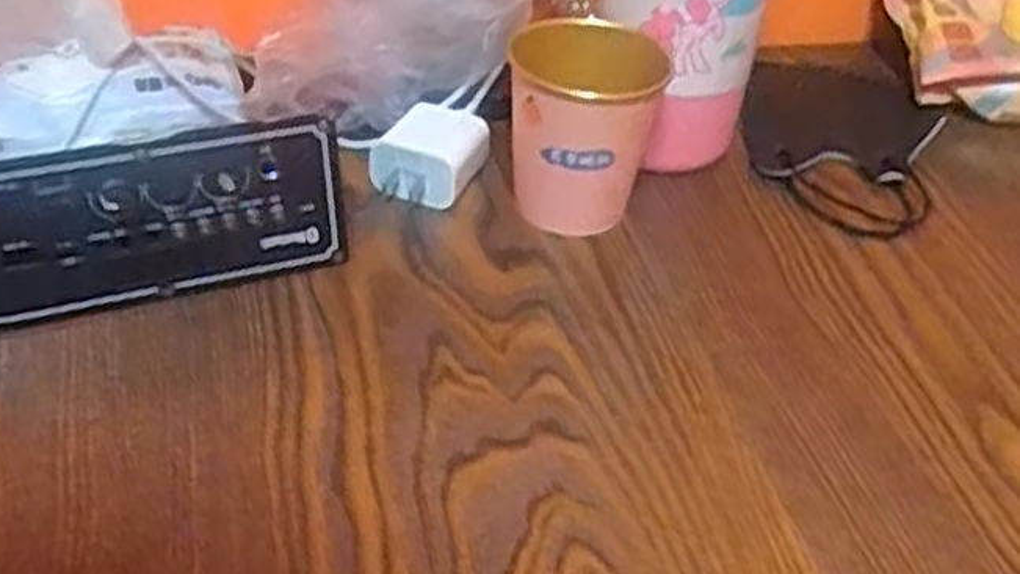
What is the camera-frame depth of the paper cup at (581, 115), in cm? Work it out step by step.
Edges: (589, 18), (589, 236)
Physical span across the line of sight ≈ 9.5 cm
Span in the image = 236 − 18 = 218 px
Focal length ≈ 1090 px
Depth = focal length × physical span ÷ span in the image = 1090 × 9.5 ÷ 218 = 47.5 cm
